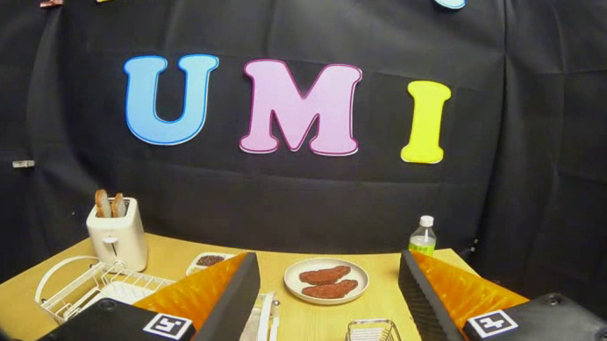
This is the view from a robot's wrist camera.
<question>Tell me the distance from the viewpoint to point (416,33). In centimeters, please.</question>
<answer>Around 77.7 centimeters.</answer>
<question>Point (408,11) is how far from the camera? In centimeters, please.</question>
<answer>Somewhere near 76.0 centimeters.</answer>
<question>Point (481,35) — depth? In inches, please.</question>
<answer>Around 31.2 inches.</answer>
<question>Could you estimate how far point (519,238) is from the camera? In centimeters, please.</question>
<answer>Somewhere near 76.9 centimeters.</answer>
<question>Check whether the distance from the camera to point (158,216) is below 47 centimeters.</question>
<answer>no</answer>
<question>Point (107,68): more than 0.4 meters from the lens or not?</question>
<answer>yes</answer>
